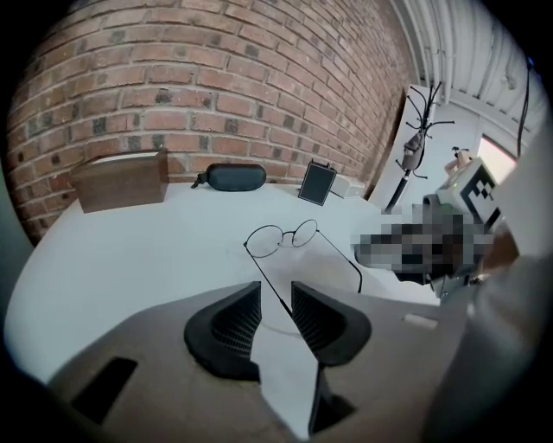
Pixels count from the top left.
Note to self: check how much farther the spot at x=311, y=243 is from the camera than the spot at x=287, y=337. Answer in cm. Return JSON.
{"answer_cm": 13.8}
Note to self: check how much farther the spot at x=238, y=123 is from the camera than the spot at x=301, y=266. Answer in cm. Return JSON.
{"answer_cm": 12.6}
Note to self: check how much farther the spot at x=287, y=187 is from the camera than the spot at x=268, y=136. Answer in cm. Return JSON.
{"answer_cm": 10.2}
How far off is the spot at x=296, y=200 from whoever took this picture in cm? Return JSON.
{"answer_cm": 40.2}
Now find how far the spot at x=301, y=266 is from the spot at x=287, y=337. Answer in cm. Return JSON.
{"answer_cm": 10.4}
